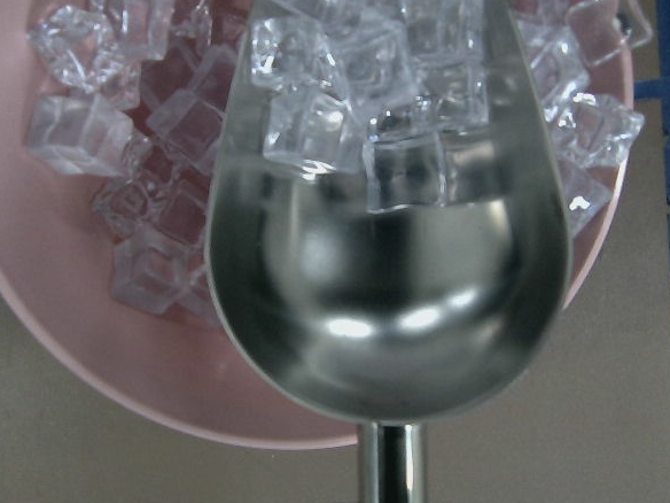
Ranking pixel (332,413) and pixel (661,360) by depth, the farther comes out as pixel (661,360).
As far as I can tell, pixel (110,223) is 19.9 cm from the camera.
Seen from the camera, pixel (359,306) lies at a depth of 14.5 cm.
The estimated depth of pixel (526,418) from the camera is 27.6 cm.
In camera coordinates, pixel (329,430) has a depth of 17.5 cm.
The range from the camera to pixel (383,18) is 15.1 cm.
The distance of pixel (359,306) from pixel (661,360) is about 21.7 cm.
